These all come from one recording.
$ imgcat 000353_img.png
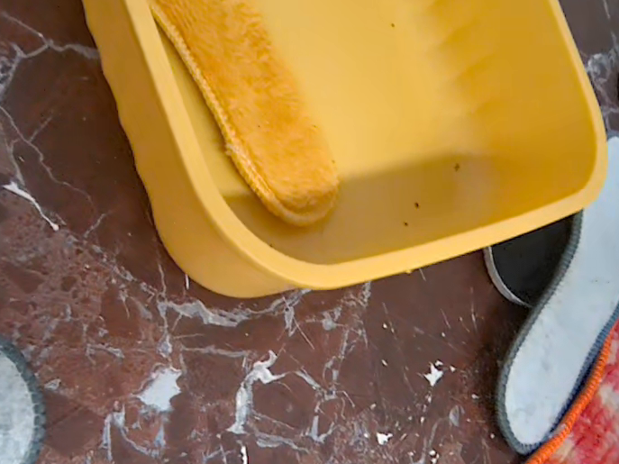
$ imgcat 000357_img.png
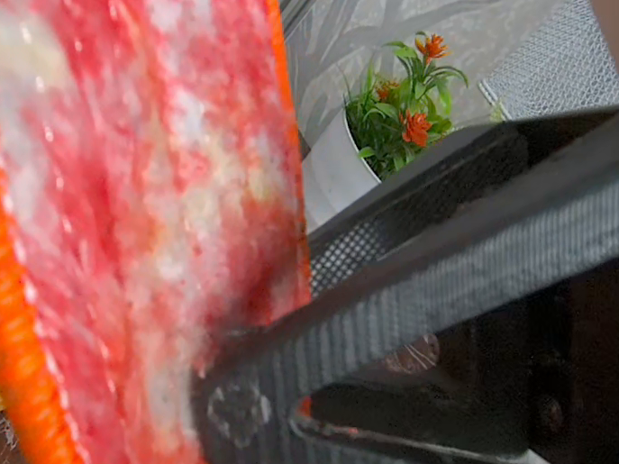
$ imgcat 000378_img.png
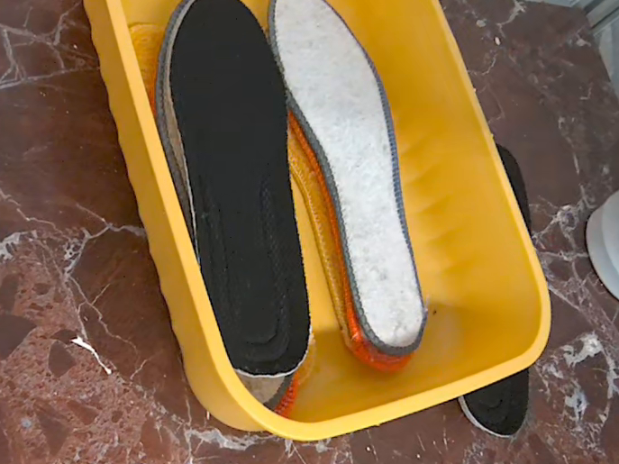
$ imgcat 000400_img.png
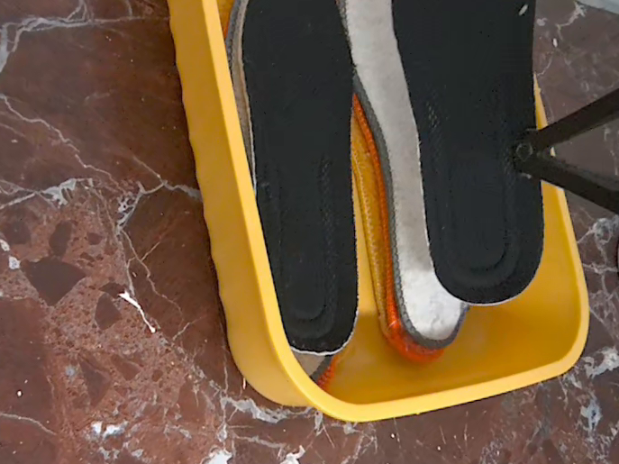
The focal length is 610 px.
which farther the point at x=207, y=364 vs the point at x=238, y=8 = point at x=238, y=8
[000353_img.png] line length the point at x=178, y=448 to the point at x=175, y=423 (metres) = 0.010
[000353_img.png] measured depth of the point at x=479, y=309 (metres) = 0.375
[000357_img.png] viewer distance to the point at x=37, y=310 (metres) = 0.058
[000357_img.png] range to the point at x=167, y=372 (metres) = 0.082
